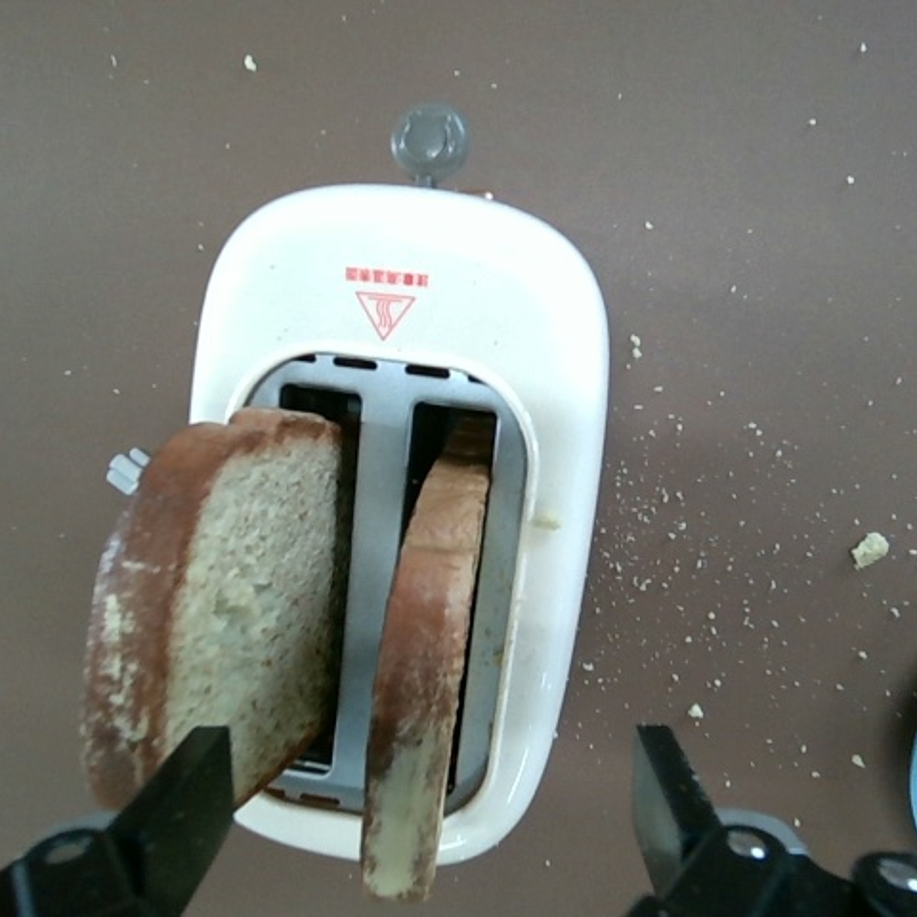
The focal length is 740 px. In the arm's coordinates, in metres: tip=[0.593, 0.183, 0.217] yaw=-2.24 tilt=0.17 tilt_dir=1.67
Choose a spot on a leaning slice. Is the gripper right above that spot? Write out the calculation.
Leaning slice: pixel (228, 595)
Spot straight below the gripper: (433, 746)
Error right in the image ≈ -0.051 m
Error up in the image ≈ 0.029 m
Image right, in the arm's axes = (cos(yaw), sin(yaw)) = (cos(-2.24), sin(-2.24)) = (-0.620, -0.784)
Image up, in the arm's axes = (-sin(yaw), cos(yaw)) = (0.784, -0.620)
Move = error right * image right + error up * image up = -0.051 * (-0.620, -0.784) + 0.029 * (0.784, -0.620) = (0.054, 0.022) m
Goal = tip + move = (0.593, 0.183) + (0.054, 0.022) = (0.647, 0.205) m
Length of the move = sqrt(0.054^2 + 0.022^2) = 0.058 m
Lined up (within 0.02 m)? 0.058 >= 0.02, so no
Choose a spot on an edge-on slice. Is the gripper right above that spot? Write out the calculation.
Edge-on slice: pixel (426, 669)
Spot straight below the gripper: (433, 746)
Error right in the image ≈ -0.001 m
Error up in the image ≈ 0.019 m
Image right, in the arm's axes = (cos(yaw), sin(yaw)) = (cos(-2.24), sin(-2.24)) = (-0.620, -0.784)
Image up, in the arm's axes = (-sin(yaw), cos(yaw)) = (0.784, -0.620)
Move = error right * image right + error up * image up = -0.001 * (-0.620, -0.784) + 0.019 * (0.784, -0.620) = (0.016, -0.011) m
Goal = tip + move = (0.593, 0.183) + (0.016, -0.011) = (0.609, 0.172) m
Length of the move = sqrt(0.016^2 + (-0.011)^2) = 0.019 m
Lined up (within 0.02 m)? 0.019 < 0.02, so yes
